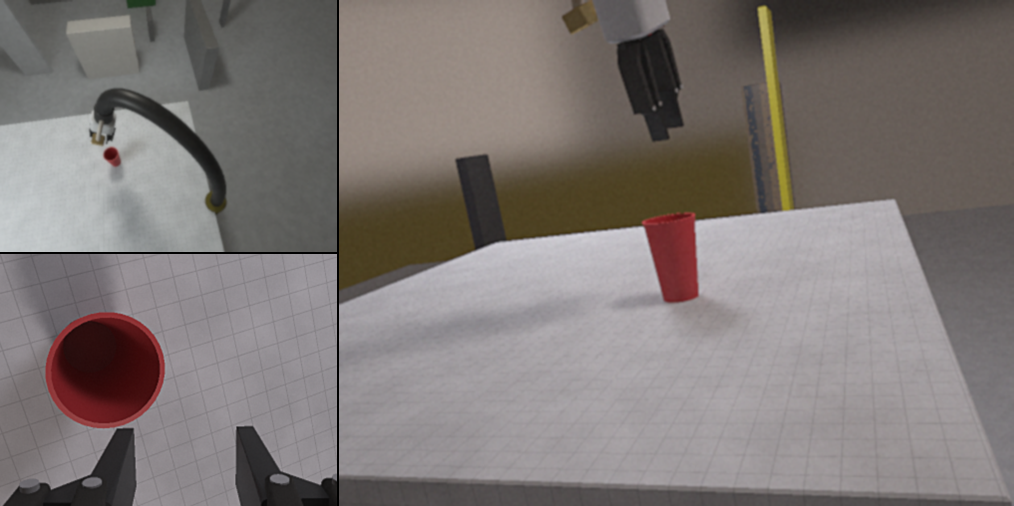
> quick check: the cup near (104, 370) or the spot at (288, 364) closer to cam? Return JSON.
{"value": "cup near (104, 370)"}
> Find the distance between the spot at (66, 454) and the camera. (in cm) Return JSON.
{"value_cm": 35.1}
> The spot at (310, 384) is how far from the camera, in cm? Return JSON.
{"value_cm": 40.1}
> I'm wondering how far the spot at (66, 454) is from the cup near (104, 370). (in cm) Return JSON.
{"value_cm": 7.7}
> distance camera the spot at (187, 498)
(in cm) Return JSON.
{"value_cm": 39.0}
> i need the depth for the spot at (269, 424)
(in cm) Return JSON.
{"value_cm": 39.7}
